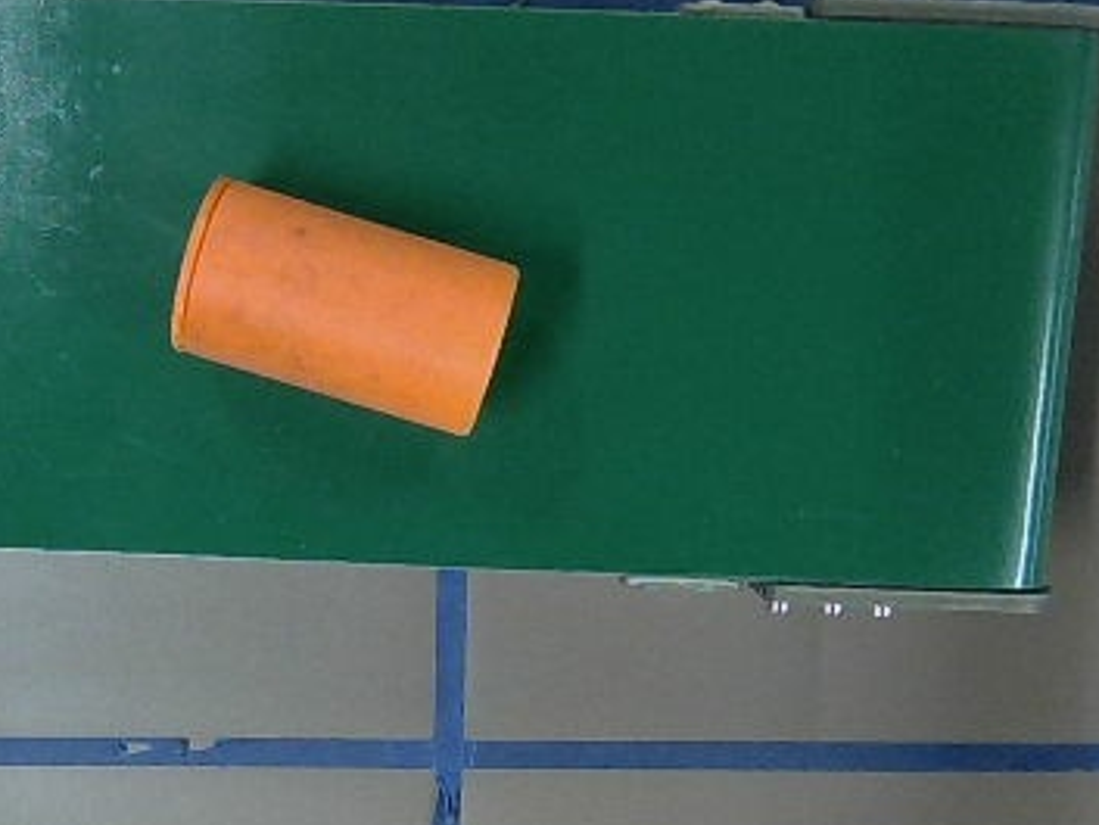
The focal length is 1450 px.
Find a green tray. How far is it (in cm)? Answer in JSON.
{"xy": [792, 231], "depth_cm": 38.7}
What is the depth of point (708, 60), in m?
0.38
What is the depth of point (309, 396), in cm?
39.8
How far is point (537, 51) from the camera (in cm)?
38.1
